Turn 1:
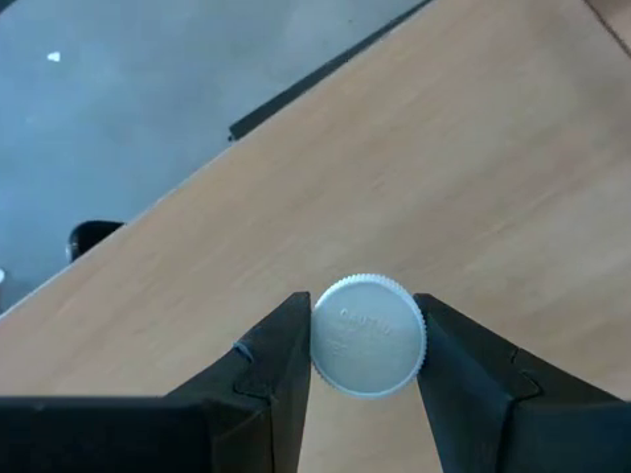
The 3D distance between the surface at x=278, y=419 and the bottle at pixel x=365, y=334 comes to 3.7cm.
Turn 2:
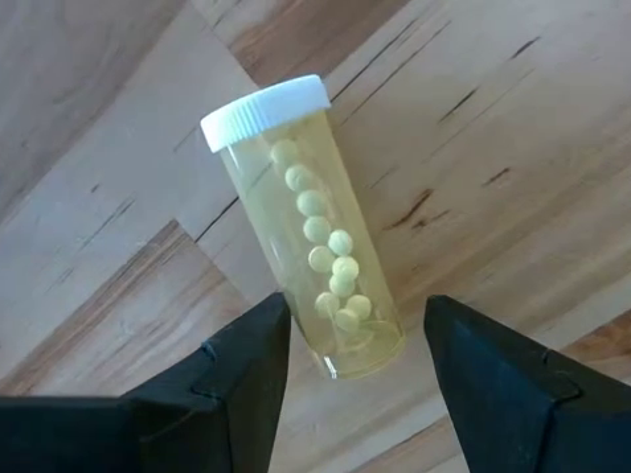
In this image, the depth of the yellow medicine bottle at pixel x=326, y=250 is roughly 9.2cm.
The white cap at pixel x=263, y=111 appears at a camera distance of 8.4cm.
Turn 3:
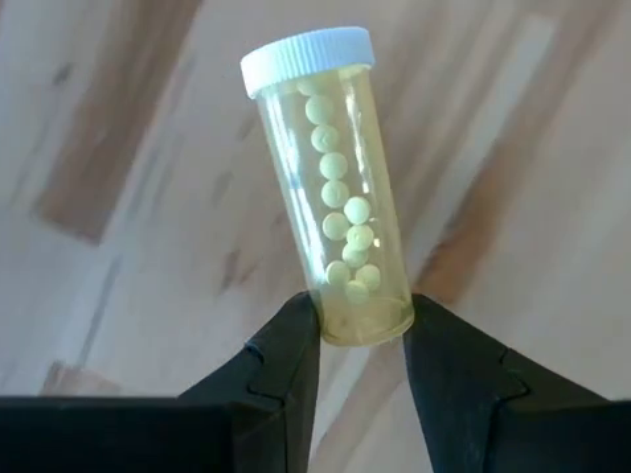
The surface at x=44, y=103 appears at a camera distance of 12.4cm.
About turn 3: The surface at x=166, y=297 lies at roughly 13.8cm from the camera.
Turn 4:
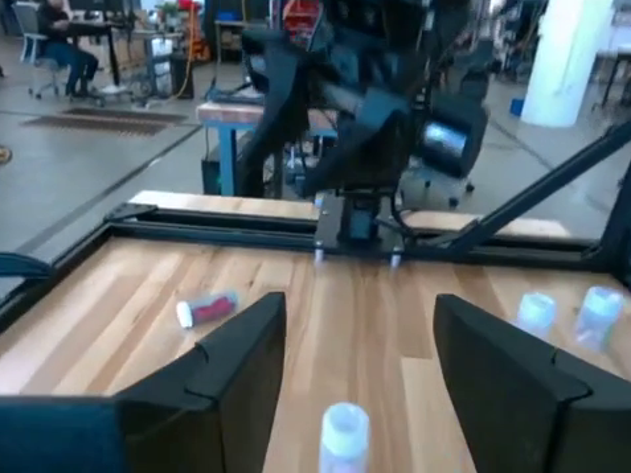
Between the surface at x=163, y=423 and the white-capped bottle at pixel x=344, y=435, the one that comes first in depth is the surface at x=163, y=423.
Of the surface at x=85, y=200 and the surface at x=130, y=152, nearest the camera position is the surface at x=85, y=200.
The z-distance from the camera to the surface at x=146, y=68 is 537.0cm.
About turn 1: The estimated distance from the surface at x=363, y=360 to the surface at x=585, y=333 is 9.7cm.
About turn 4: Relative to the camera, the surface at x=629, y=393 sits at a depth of 5.9cm.
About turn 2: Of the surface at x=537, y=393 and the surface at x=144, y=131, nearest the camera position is the surface at x=537, y=393.
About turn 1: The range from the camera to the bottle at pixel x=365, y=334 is 9.4cm.
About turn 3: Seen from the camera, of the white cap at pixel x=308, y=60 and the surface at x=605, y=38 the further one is the surface at x=605, y=38.
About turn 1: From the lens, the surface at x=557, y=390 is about 6.0cm away.
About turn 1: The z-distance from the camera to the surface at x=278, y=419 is 6.1cm.
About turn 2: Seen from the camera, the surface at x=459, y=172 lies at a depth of 9.8cm.
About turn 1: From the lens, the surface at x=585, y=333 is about 14.4cm away.
